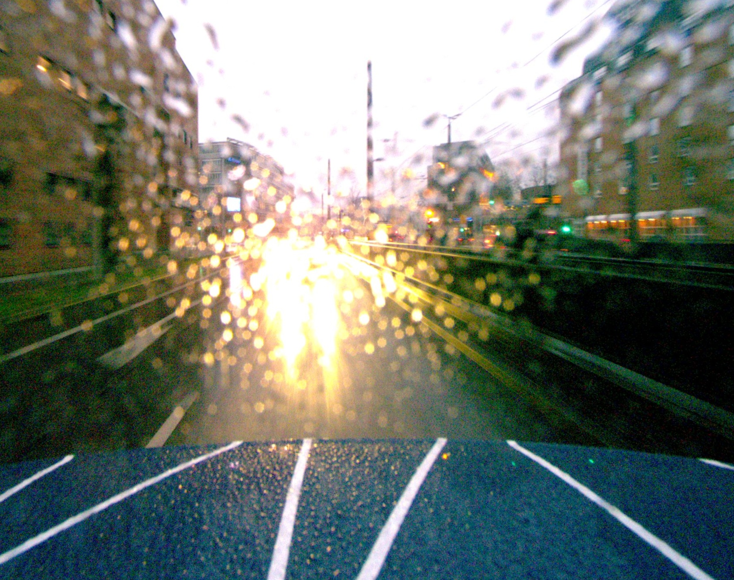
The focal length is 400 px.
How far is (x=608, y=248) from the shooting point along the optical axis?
72.2ft

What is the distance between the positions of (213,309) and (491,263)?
52.8 ft

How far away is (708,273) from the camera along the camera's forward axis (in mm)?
13861

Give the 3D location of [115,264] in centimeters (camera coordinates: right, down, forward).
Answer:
(-1358, -129, 1954)

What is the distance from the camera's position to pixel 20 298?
9.65 m

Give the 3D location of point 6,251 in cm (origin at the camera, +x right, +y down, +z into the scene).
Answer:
(-1174, -118, 1126)

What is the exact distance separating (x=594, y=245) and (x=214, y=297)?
67.0 ft

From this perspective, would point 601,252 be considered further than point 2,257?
Yes

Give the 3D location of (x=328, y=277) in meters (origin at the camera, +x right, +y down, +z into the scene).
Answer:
(-1.59, -0.51, 15.14)

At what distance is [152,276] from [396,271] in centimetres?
1082

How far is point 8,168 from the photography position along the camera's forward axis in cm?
1109

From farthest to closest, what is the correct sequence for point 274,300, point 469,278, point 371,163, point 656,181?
point 656,181 → point 371,163 → point 274,300 → point 469,278

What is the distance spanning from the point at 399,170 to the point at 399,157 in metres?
0.54

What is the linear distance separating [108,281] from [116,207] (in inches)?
337

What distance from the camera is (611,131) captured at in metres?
49.0

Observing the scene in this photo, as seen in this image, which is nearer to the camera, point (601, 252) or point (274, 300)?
point (274, 300)

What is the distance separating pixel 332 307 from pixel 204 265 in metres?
15.8

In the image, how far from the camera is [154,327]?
7340 mm

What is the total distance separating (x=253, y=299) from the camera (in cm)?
1050

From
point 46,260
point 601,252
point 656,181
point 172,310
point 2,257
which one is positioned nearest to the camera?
point 172,310

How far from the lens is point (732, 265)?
16.2m

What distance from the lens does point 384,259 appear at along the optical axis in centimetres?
1344
